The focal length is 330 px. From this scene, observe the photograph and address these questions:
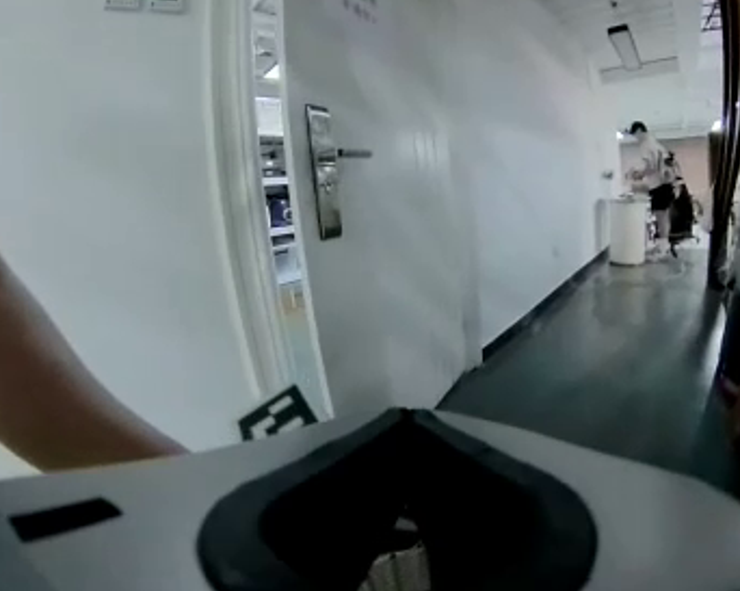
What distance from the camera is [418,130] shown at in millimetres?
1045

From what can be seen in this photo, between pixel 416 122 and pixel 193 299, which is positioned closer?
pixel 193 299

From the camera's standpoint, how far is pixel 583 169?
2.531 metres

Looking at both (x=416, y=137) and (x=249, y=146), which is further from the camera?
(x=416, y=137)

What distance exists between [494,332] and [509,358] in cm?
16.4

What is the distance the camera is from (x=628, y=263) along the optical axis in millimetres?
2781

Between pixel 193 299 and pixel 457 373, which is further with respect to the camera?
pixel 457 373

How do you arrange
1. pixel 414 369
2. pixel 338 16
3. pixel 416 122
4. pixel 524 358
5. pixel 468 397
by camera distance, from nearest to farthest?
1. pixel 338 16
2. pixel 416 122
3. pixel 414 369
4. pixel 468 397
5. pixel 524 358

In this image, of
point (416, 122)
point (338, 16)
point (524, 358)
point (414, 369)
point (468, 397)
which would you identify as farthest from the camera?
point (524, 358)

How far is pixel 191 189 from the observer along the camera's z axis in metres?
0.737

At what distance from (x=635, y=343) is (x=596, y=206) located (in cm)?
215.6

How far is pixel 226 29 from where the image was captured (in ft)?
2.204

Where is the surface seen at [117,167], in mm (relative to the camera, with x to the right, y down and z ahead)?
(-589, -272, 623)

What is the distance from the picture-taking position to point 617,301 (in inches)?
79.02

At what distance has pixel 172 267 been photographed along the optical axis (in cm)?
74.7

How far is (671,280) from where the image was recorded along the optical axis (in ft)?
7.002

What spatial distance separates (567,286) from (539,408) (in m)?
1.660

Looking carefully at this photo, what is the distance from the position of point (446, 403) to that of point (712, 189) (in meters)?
2.585

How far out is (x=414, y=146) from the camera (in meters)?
1.039

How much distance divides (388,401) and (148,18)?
1312 millimetres

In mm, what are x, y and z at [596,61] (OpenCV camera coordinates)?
(2712, -2821, 2735)

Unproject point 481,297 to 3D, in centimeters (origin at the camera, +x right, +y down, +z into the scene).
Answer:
(55.7, 1.7, 156.1)

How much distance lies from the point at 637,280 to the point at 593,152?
1.503m
